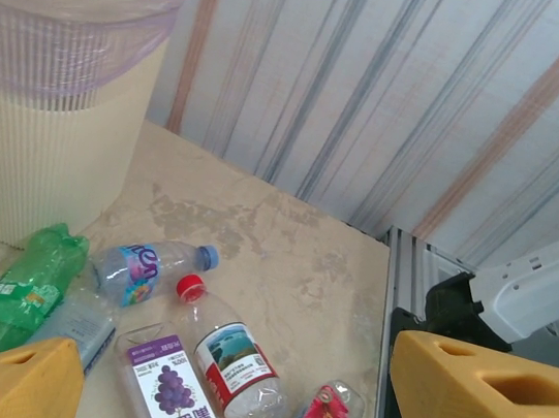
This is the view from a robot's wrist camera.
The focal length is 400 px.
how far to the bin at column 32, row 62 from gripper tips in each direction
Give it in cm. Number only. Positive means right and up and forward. -15.3, 3.6, 25.2
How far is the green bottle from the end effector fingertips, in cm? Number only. 33.3
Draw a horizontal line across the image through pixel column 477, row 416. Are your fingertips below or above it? above
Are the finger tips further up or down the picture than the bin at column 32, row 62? down
